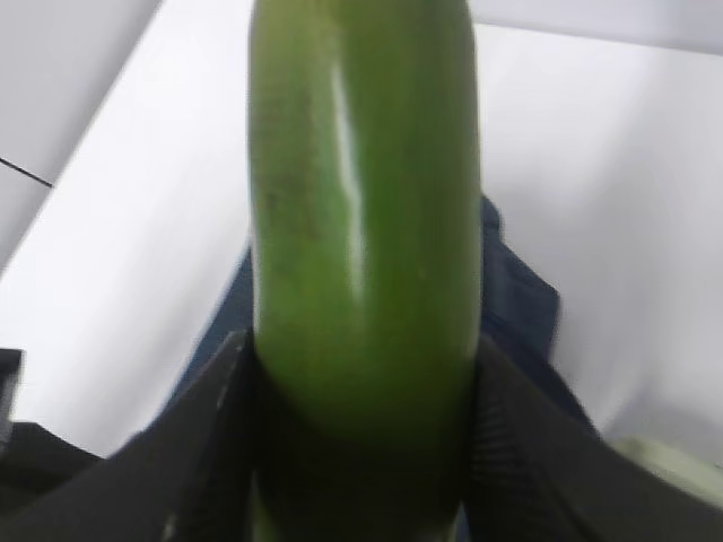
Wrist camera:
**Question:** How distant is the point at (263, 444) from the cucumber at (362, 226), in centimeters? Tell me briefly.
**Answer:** Around 4.5 centimeters.

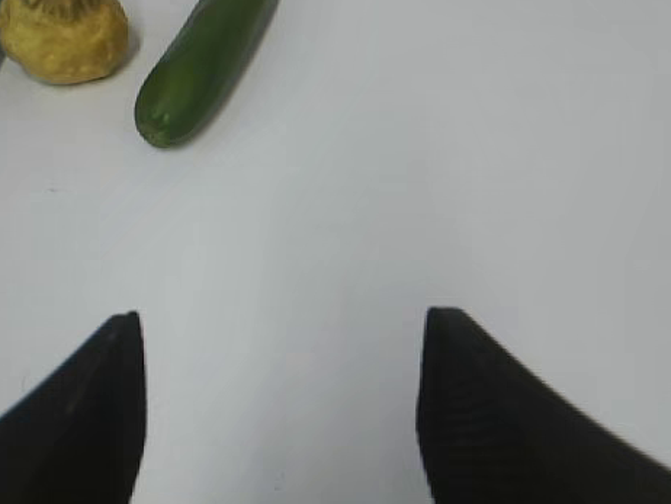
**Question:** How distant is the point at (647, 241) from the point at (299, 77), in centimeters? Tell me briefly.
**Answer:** Around 22.1 centimeters.

